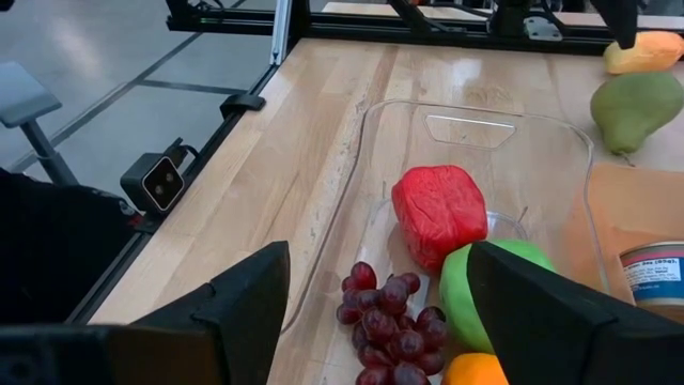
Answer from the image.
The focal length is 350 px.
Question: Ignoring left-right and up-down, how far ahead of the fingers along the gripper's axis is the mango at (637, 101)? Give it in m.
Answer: 0.273

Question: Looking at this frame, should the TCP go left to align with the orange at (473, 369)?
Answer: No.

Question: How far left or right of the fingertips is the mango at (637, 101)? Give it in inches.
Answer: right: 11.6

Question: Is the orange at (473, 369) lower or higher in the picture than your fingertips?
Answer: Lower.

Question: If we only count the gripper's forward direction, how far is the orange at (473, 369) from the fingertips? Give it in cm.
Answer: 4.8

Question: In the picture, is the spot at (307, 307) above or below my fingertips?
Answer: Below.

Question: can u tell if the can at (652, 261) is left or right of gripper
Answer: right

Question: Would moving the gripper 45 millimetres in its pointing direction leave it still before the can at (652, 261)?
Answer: Yes.

